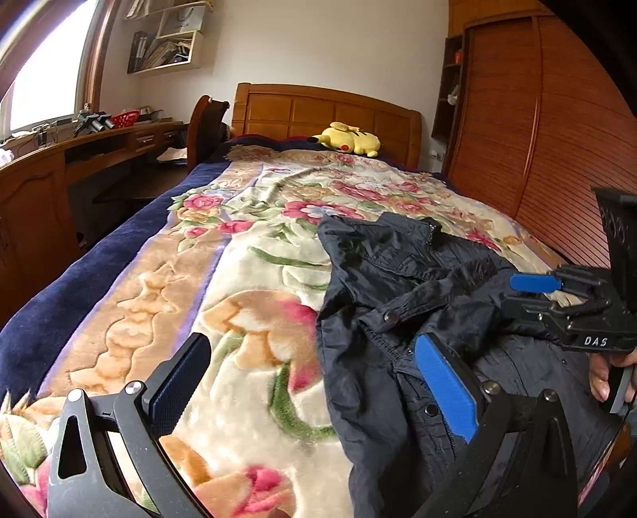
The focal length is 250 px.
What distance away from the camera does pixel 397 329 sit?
0.27 metres

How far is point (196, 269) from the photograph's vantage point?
34.6cm

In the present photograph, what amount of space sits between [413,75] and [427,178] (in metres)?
0.95

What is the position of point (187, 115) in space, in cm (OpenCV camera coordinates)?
(-95.7, -116.4, 143.4)

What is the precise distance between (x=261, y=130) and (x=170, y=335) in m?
1.64

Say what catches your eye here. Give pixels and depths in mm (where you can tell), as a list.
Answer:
- slatted wooden wardrobe (557, 140)
- wooden desk (60, 167)
- wooden headboard (327, 108): 1480 mm
- floral bedspread (247, 279): 343 mm
- yellow plush toy (350, 138): 1407 mm
- black jacket (398, 303): 263 mm

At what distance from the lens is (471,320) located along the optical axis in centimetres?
25.3

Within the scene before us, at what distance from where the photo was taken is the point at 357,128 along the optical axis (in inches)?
57.69

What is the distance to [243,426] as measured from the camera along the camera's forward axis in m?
0.17

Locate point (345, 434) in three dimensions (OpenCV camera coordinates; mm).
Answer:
(26, 130, 158)

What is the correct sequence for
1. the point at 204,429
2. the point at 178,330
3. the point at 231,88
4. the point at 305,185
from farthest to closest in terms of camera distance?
the point at 231,88
the point at 305,185
the point at 178,330
the point at 204,429

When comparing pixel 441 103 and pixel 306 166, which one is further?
pixel 441 103

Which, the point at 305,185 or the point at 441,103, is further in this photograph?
the point at 441,103

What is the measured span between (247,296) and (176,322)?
100 millimetres

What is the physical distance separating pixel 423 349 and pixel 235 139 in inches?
63.27

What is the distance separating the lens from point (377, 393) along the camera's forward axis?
20.5 centimetres

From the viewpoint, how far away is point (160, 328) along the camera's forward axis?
24.0 centimetres

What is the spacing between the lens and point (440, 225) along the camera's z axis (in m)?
0.52
